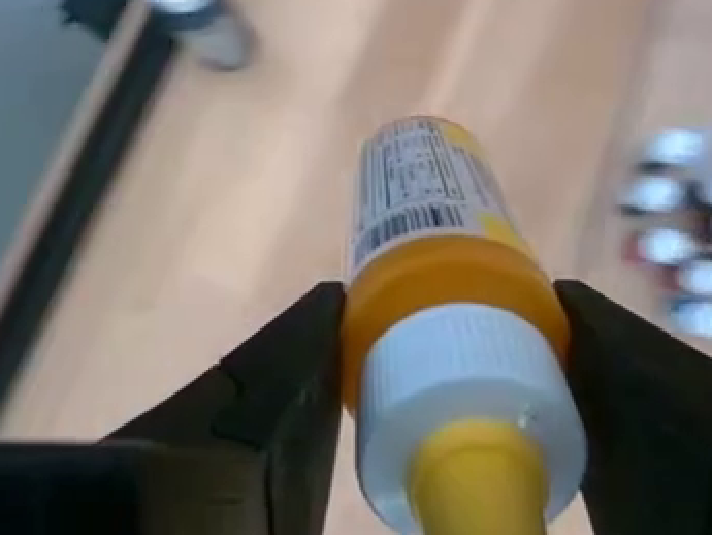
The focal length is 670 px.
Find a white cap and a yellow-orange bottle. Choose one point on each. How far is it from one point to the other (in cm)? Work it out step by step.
White cap: pixel (463, 364), depth ≈ 7.7 cm
Yellow-orange bottle: pixel (452, 323), depth ≈ 8.2 cm
Offset in the image plane ≈ 0.4 cm
Depth offset = 8.2 - 7.7 = 0.5 cm
Straight-line distance = sqrt(offset in the image plane^2 + depth offset^2) = sqrt(0.4^2 + 0.5^2) = 0.6 cm
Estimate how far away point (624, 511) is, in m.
0.07
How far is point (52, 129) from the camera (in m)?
1.25
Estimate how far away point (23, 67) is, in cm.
127.2
